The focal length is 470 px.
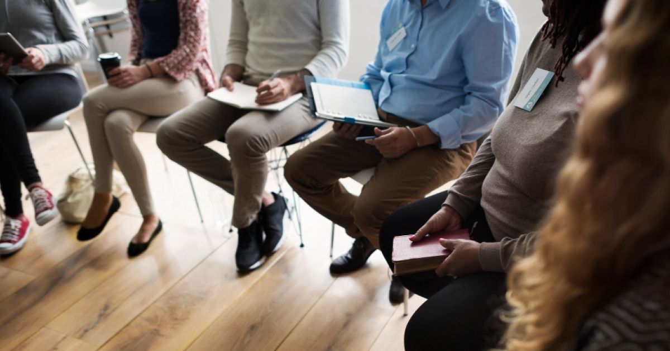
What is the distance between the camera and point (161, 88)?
197 cm

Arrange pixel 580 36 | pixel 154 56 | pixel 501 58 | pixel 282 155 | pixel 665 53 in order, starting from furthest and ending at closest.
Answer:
1. pixel 282 155
2. pixel 154 56
3. pixel 501 58
4. pixel 580 36
5. pixel 665 53

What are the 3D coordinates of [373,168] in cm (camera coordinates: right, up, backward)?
(13, 2, -162)

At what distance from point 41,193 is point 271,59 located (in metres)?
1.21

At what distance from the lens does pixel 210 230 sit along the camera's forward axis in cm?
217

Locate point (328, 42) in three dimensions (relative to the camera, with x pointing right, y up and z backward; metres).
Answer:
(-0.03, 0.53, -1.88)

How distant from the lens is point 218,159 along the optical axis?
1.94m

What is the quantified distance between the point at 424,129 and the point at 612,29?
0.95 meters

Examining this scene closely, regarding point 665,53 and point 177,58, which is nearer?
point 665,53

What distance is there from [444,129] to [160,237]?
4.60ft

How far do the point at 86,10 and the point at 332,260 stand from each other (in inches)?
107

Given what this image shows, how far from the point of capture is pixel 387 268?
183 centimetres

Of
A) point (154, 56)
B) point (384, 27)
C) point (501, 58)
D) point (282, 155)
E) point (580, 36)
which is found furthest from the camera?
point (282, 155)

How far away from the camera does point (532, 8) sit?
2.33 meters

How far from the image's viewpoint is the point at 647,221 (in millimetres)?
475

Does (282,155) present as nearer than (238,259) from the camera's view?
No

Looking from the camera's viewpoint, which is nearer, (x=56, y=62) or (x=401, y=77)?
(x=401, y=77)

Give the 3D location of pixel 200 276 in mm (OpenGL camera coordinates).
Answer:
(-540, -403, -1871)

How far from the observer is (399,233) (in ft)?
4.14

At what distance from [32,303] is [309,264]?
3.50 feet

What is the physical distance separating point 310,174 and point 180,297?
2.27 ft

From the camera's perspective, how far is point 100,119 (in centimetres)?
195

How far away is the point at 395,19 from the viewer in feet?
5.36
